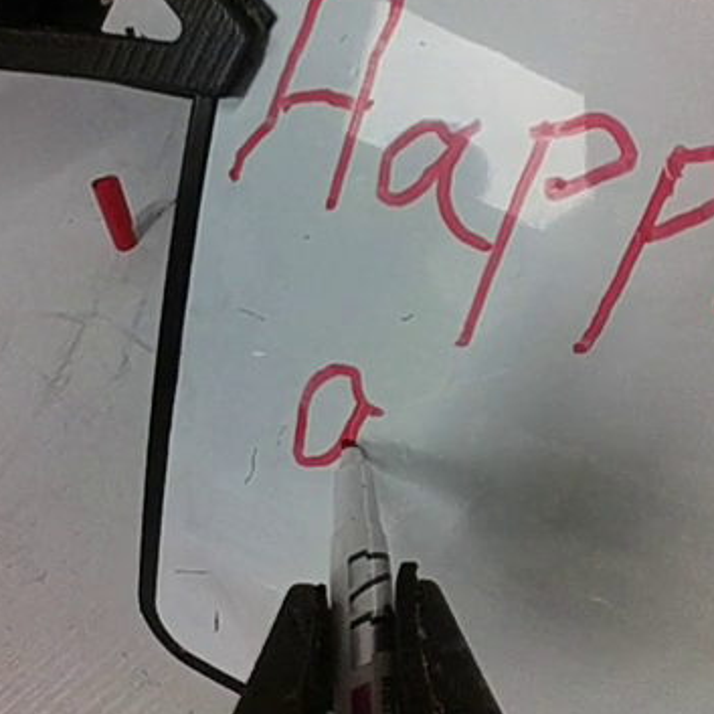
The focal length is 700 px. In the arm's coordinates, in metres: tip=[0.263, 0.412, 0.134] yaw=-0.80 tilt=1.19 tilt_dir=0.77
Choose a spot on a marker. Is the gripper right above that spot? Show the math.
Marker: at (363, 555)
Going straight down, the gripper lands at: (368, 701)
Error right in the image ≈ -0.002 m
Error up in the image ≈ 0.008 m
Image right, in the arm's axes = (cos(yaw), sin(yaw)) = (cos(-0.80), sin(-0.80)) = (0.697, -0.717)
Image up, in the arm's axes = (-sin(yaw), cos(yaw)) = (0.717, 0.697)
Move = error right × image right + error up × image up = -0.002 × (0.697, -0.717) + 0.008 × (0.717, 0.697) = (0.004, 0.007) m
Target = tip + move = (0.263, 0.412) + (0.004, 0.007) = (0.267, 0.419) m
Length of the move = √(0.004² + 0.007²) = 0.008 m
Lined up (within 0.02 m)? 0.008 < 0.02, so yes
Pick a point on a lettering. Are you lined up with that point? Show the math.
Lettering: at (648, 225)
Going straight down, the gripper lands at: (368, 701)
Error right in the image ≈ 0.047 m
Error up in the image ≈ 0.054 m
Image right, in the arm's axes = (cos(yaw), sin(yaw)) = (cos(-0.80), sin(-0.80)) = (0.697, -0.717)
Image up, in the arm's axes = (-sin(yaw), cos(yaw)) = (0.717, 0.697)
Move = error right × image right + error up × image up = 0.047 × (0.697, -0.717) + 0.054 × (0.717, 0.697) = (0.071, 0.004) m
Target = tip + move = (0.263, 0.412) + (0.071, 0.004) = (0.334, 0.416) m
Length of the move = √(0.071² + 0.004²) = 0.071 m
Lined up (within 0.02 m)? 0.071 ≥ 0.02, so no
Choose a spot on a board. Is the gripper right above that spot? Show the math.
Board: at (638, 464)
Going straight down, the gripper lands at: (368, 701)
Error right in the image ≈ 0.051 m
Error up in the image ≈ 0.028 m
Image right, in the arm's axes = (cos(yaw), sin(yaw)) = (cos(-0.80), sin(-0.80)) = (0.697, -0.717)
Image up, in the arm's axes = (-sin(yaw), cos(yaw)) = (0.717, 0.697)
Move = error right × image right + error up × image up = 0.051 × (0.697, -0.717) + 0.028 × (0.717, 0.697) = (0.056, -0.017) m
Target = tip + move = (0.263, 0.412) + (0.056, -0.017) = (0.319, 0.395) m
Length of the move = √(0.056² + (-0.017)²) = 0.059 m
Lined up (within 0.02 m)? 0.059 ≥ 0.02, so no
